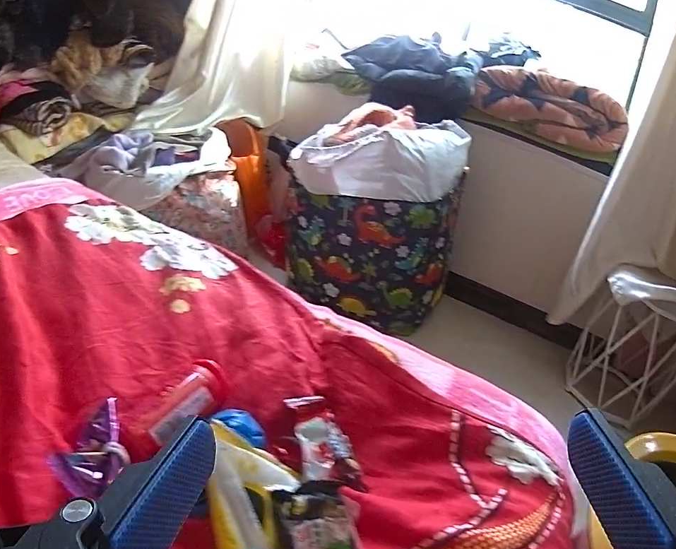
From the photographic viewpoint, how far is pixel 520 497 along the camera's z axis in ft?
0.866

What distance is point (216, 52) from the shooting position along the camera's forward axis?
1.457 meters

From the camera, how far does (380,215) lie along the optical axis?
1135 millimetres

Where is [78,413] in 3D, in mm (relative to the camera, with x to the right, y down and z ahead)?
(-178, 89, 246)

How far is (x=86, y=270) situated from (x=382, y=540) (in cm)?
36.7

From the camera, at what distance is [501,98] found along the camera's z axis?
4.288 feet

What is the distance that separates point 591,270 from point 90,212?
4.130ft

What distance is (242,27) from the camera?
1.468 metres

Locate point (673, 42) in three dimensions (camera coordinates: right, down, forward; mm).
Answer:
(903, -680, 810)

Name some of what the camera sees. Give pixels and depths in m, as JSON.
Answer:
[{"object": "wrappers", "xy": [281, 545], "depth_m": 0.183}]

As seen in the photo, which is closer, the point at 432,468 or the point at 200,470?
the point at 200,470

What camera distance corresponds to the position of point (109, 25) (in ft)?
3.930

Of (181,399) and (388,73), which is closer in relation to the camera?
(181,399)

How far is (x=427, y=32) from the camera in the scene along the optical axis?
5.794ft

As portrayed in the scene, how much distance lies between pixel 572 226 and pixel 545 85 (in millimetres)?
491

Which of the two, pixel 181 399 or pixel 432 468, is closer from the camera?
pixel 181 399

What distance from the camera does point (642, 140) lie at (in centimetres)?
96.2

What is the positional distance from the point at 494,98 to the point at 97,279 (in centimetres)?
134.2
